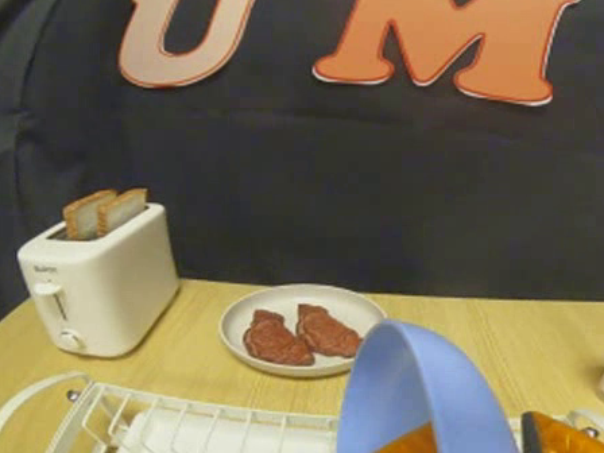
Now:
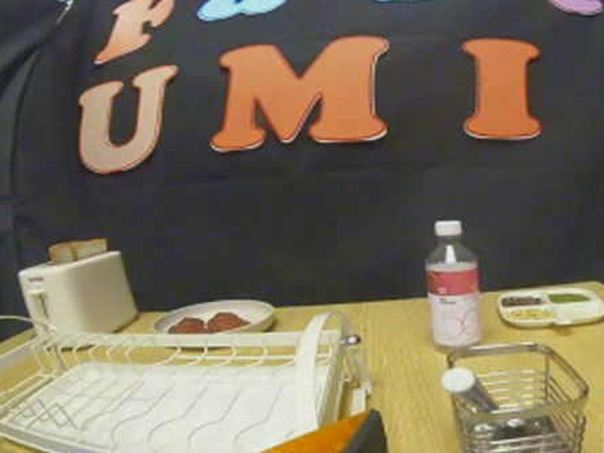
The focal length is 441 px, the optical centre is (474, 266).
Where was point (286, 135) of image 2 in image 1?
[422, 76]
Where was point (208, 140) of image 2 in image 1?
[309, 64]
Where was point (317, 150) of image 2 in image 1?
[458, 103]
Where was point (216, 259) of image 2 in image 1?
[298, 216]
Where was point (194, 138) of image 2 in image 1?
[290, 57]
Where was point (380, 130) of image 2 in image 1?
[545, 95]
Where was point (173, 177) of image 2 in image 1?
[245, 103]
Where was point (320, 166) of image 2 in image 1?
[454, 123]
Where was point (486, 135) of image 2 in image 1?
out of view
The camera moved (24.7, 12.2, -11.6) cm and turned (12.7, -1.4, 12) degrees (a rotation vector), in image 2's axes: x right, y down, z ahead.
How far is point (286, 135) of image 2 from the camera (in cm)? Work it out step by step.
Same point in image 1: (422, 76)
Lens distortion: too large to triangulate
Estimated depth ~ 73.8 cm
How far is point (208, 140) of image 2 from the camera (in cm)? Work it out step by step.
Same point in image 1: (309, 64)
Lens distortion: too large to triangulate
Estimated depth ~ 70.9 cm
